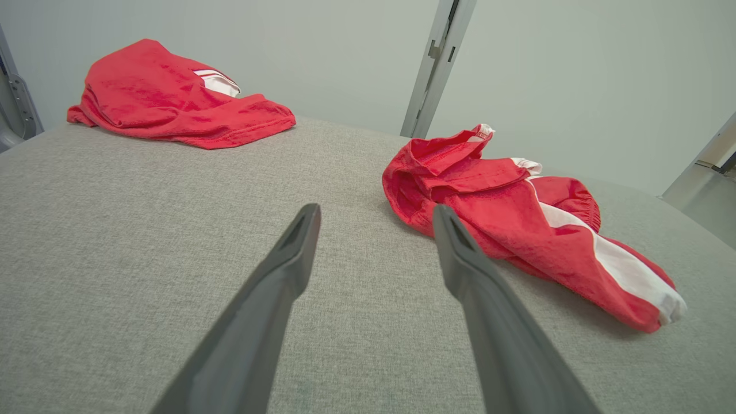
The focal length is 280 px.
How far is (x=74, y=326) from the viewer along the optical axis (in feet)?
0.490

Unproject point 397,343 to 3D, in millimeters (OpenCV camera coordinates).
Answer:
(19, 98, 185)

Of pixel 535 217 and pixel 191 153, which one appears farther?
pixel 191 153

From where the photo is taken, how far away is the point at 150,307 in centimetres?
16.7

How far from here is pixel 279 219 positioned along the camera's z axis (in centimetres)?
24.3

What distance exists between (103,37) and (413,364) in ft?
2.965

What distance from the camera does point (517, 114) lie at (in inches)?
30.45

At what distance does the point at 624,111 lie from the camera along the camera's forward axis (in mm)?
784

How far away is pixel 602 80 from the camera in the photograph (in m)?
0.732

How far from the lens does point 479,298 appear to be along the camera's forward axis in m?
0.070

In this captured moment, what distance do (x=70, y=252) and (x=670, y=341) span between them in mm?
488

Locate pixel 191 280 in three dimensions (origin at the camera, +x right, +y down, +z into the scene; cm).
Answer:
(-12.0, 5.6, 18.6)

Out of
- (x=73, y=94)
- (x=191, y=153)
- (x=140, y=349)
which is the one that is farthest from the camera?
(x=73, y=94)

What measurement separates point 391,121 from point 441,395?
0.685 meters

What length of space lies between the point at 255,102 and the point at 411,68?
1.522ft

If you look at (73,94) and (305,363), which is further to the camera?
(73,94)

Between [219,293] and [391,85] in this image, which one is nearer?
[219,293]

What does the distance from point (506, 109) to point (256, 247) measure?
0.772 metres

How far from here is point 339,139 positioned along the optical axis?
15.66 inches

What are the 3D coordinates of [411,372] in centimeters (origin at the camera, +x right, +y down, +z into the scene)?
(2.7, 11.1, 17.5)

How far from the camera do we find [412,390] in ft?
0.550

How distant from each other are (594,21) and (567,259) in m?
0.746

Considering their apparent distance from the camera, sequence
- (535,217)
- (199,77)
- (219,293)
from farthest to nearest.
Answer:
(199,77) > (535,217) > (219,293)
